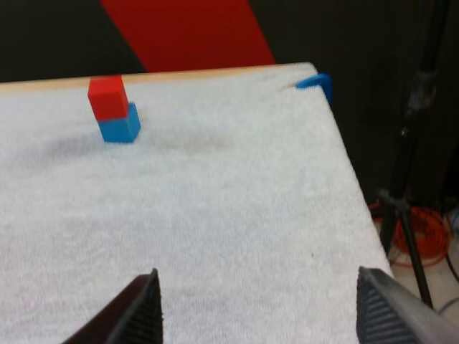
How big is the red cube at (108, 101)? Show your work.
Physical size ~ 5.4 cm
Edges: (104, 77), (111, 119)
Size in the image = sqrt((111 - 104)**2 + (119 - 77)**2) = 43 px
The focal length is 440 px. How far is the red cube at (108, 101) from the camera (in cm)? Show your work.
Depth = focal length * physical size / size in the image = 440 * 5.4 / 43 = 55.3 cm
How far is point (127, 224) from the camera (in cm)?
47.4
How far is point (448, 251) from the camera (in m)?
1.301
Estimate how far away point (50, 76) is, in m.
1.069
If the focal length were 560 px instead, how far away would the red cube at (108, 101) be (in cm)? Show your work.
Depth = focal length * physical size / size in the image = 560 * 5.4 / 43 = 70.3 cm
